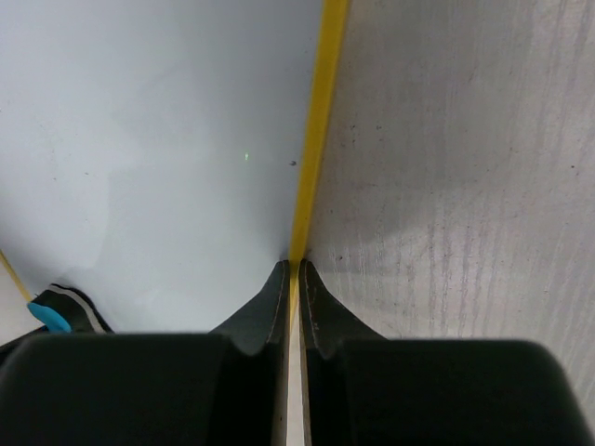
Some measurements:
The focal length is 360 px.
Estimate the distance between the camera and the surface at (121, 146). 14.4cm
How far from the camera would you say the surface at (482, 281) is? 12.6cm
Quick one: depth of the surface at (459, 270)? 12.6cm
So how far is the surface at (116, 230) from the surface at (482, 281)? 16.6cm
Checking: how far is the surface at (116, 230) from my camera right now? 18.2cm
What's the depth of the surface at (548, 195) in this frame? 10.0cm
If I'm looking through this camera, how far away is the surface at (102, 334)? 3.5cm
